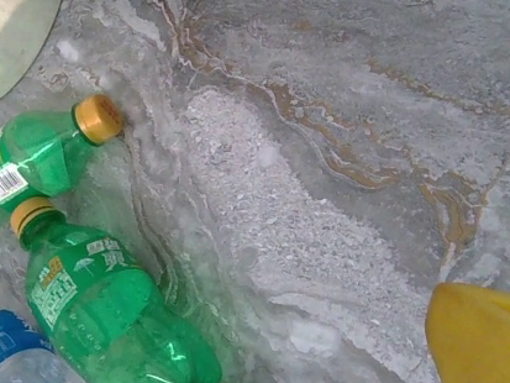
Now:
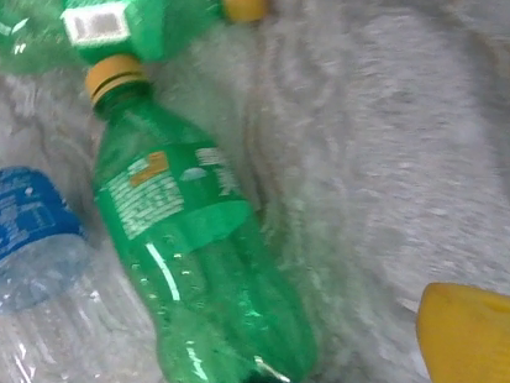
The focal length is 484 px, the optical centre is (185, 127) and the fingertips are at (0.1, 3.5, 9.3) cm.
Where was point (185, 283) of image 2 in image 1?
[91, 344]
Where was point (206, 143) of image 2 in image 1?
[96, 238]
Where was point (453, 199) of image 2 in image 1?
[276, 207]
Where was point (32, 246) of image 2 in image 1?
out of view
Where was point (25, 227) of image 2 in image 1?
out of view
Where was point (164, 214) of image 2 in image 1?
[66, 300]
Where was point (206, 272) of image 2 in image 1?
[104, 330]
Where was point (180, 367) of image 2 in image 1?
out of view
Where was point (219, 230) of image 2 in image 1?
[109, 297]
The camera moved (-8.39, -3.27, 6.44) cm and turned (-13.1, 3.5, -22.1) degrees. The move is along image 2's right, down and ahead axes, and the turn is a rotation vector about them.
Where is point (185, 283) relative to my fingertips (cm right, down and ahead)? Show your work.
Match in image 1: (91, 344)
Lens distortion: small
With the camera's turn undone = (91, 344) rotated by (13.1, -3.5, 22.1) degrees = (16, 173)
Shift in x = 16 - 185 = -169 px
Pixels from centre = 16 - 185 = -169 px
Depth = (focal length * move right - pixels from centre * move ahead) / shift = (484 * (-8.39) - (-169) * 6.44) / (-169) = (-4060.76 - (-1088.36)) / (-169) = -2972.4 / (-169) = 17.6 cm
Right of the camera = (x - centre x) * depth / focal length = (185 - 185) * 17.6 / 484 = 0.0 cm
Down from the camera = (y - centre y) * depth / focal length = (283 - 127) * 17.6 / 484 = 5.7 cm
From the fingertips = (right, down, depth) - fingertips = (0.0, 5.7, 17.6) - (0.1, 3.5, 9.3) = (-0.1, 2.2, 8.3) cm
Between the fingers? no
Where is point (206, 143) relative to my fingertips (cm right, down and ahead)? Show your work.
Match in image 1: (96, 238)
Lens distortion: small
With the camera's turn undone = (96, 238) rotated by (13.1, -3.5, 22.1) degrees = (53, 82)
Shift in x = 53 - 206 = -153 px
Pixels from centre = 53 - 185 = -132 px
Depth = (focal length * move right - pixels from centre * move ahead) / shift = (484 * (-8.39) - (-132) * 6.44) / (-153) = (-4060.76 - (-850.08)) / (-153) = -3210.68 / (-153) = 21.0 cm
Right of the camera = (x - centre x) * depth / focal length = (206 - 185) * 21.0 / 484 = 0.9 cm
Down from the camera = (y - centre y) * depth / focal length = (143 - 127) * 21.0 / 484 = 0.7 cm
From the fingertips = (right, down, depth) - fingertips = (0.9, 0.7, 21.0) - (0.1, 3.5, 9.3) = (0.8, -2.8, 11.7) cm
Between the fingers? no
